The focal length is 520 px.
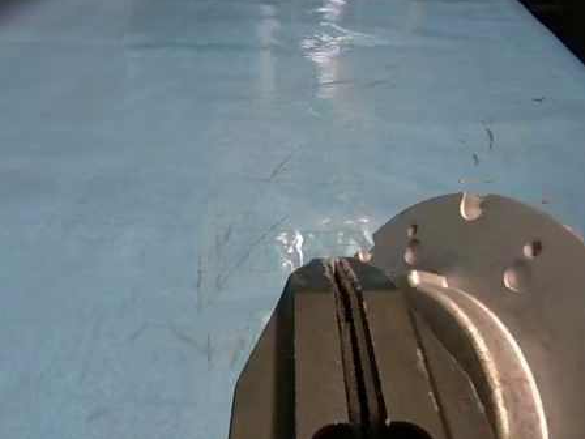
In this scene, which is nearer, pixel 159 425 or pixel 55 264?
pixel 159 425

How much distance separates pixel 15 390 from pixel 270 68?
33.2 centimetres

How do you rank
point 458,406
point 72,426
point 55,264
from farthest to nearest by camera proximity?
point 55,264, point 72,426, point 458,406

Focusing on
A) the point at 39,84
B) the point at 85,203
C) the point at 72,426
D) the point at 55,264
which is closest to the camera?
the point at 72,426

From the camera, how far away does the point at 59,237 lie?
268 mm

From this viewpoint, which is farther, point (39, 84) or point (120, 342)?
point (39, 84)

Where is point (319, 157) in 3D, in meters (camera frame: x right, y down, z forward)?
(0.017, -0.039, 0.330)

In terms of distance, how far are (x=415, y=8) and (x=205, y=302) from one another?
1.576ft

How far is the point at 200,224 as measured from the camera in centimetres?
27.6

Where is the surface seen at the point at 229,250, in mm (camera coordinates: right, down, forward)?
(-32, 16, 259)

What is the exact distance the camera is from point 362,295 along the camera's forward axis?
0.08 m

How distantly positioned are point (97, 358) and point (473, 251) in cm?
16.1

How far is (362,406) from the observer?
2.61 inches

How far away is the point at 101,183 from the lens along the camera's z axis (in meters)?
0.31

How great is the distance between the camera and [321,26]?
1.751 ft

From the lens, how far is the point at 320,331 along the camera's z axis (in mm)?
73

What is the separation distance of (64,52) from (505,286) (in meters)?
0.50

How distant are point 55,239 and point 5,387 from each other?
9.0 cm

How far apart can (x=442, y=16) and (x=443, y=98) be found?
0.21 meters

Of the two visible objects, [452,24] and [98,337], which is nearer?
[98,337]

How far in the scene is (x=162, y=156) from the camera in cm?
33.4

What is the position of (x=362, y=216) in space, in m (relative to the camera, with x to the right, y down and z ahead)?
(0.038, -0.001, 0.281)

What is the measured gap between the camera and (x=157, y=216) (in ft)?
0.93
